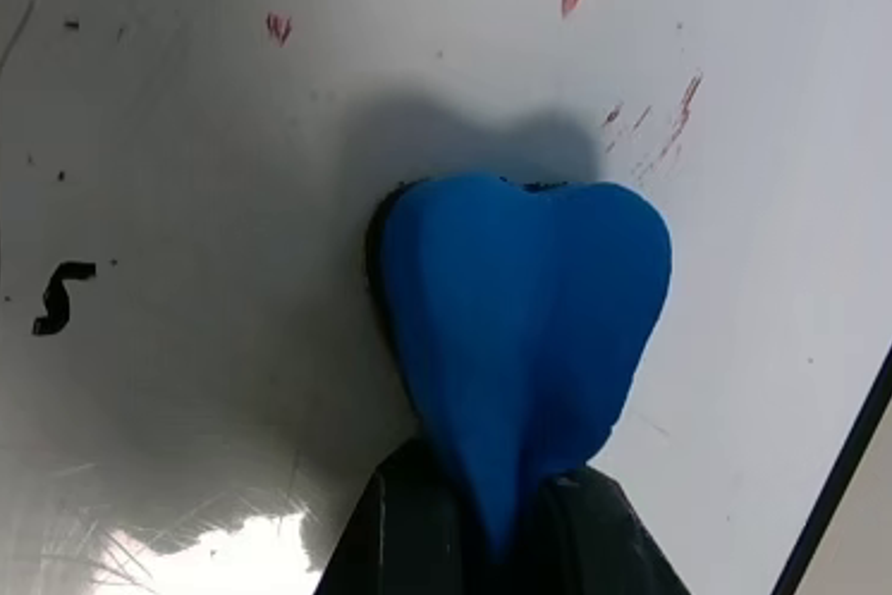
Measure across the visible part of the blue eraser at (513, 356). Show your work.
Real span ≈ 3.2 cm
Edges: (404, 384), (653, 322)
Apparent span = sqrt((653 - 404)^2 + (384 - 322)^2) = 257 px
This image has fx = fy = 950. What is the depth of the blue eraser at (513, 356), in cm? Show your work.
Distance from the camera = focal length * real span / apparent span = 950 * 3.2 / 257 = 11.8 cm
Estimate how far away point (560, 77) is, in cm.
12.1
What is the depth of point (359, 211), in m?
0.117
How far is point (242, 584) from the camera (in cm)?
13.5
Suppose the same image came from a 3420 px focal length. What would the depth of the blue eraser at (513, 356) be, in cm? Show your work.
Distance from the camera = focal length * real span / apparent span = 3420 * 3.2 / 257 = 42.6 cm
